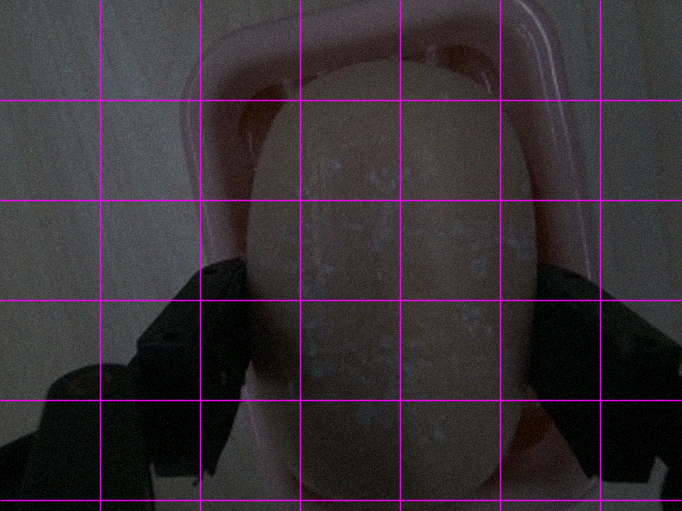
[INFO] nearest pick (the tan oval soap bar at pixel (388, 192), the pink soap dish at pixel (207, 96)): the tan oval soap bar
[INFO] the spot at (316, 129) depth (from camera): 0.078 m
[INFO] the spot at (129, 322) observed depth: 0.141 m
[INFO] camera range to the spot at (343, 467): 0.080 m
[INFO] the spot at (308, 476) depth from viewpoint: 0.083 m
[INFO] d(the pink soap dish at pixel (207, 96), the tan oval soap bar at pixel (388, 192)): 0.051 m
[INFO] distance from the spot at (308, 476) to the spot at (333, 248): 0.042 m
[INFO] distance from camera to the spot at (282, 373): 0.081 m
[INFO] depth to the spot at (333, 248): 0.076 m
